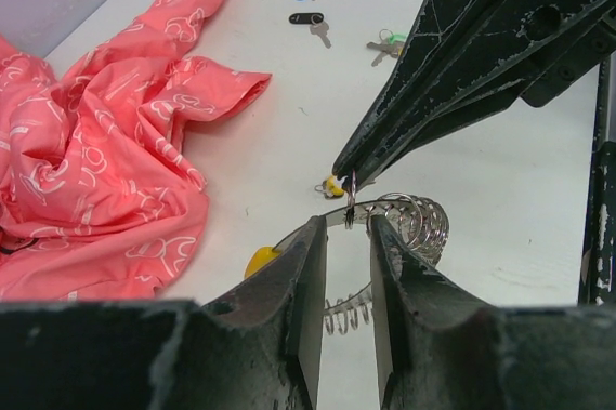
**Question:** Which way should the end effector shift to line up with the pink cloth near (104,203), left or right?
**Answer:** left

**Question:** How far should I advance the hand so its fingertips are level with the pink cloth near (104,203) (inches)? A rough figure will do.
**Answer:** roughly 5 in

